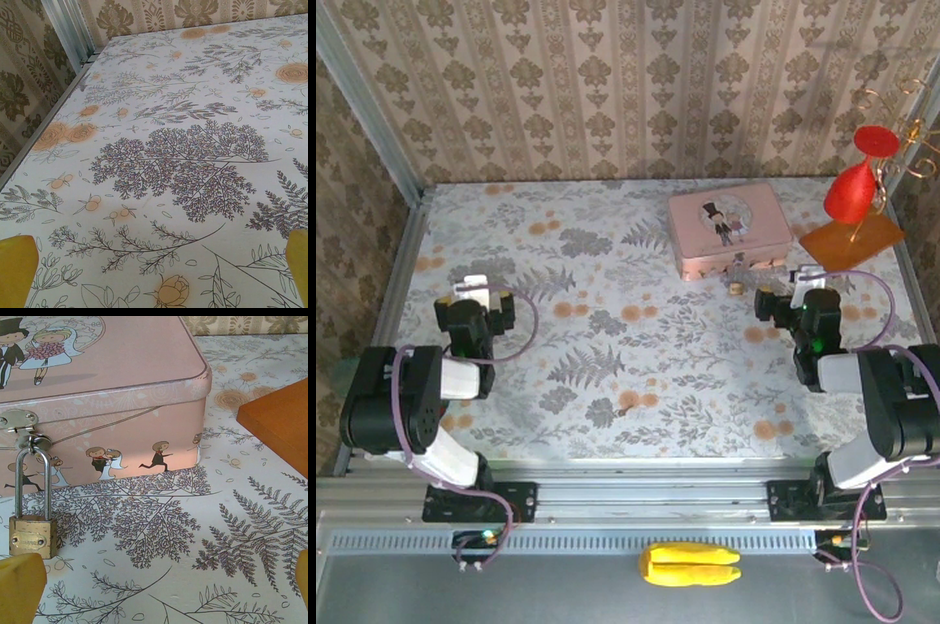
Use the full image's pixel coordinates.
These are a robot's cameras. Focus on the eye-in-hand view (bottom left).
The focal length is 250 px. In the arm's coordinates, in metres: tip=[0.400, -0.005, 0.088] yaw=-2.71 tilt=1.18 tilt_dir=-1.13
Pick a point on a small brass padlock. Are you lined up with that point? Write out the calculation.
Small brass padlock: at (33, 536)
Where the gripper would land if lowered straight down: (174, 613)
Error right in the image ≈ -0.089 m
Error up in the image ≈ 0.042 m
Image right, in the arm's axes = (cos(yaw), sin(yaw)) = (cos(-2.71), sin(-2.71)) = (-0.908, -0.418)
Image up, in the arm's axes = (-sin(yaw), cos(yaw)) = (0.418, -0.908)
Move = error right · image right + error up · image up = -0.089 · (-0.908, -0.418) + 0.042 · (0.418, -0.908) = (0.098, -0.001) m
New position = tip + move = (0.400, -0.005) + (0.098, -0.001) = (0.498, -0.006) m
Length of the move = √(0.098² + (-0.001)²) = 0.098 m
Lined up (within 0.02 m)? 0.098 ≥ 0.02, so no
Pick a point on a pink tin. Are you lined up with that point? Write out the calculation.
Pink tin: at (87, 384)
Where the gripper would land if lowered straight down: (174, 613)
Error right in the image ≈ -0.048 m
Error up in the image ≈ 0.107 m
Image right, in the arm's axes = (cos(yaw), sin(yaw)) = (cos(-2.71), sin(-2.71)) = (-0.908, -0.418)
Image up, in the arm's axes = (-sin(yaw), cos(yaw)) = (0.418, -0.908)
Move = error right · image right + error up · image up = -0.048 · (-0.908, -0.418) + 0.107 · (0.418, -0.908) = (0.088, -0.077) m
New position = tip + move = (0.400, -0.005) + (0.088, -0.077) = (0.488, -0.082) m
Length of the move = √(0.088² + (-0.077)²) = 0.117 m
Lined up (within 0.02 m)? 0.117 ≥ 0.02, so no
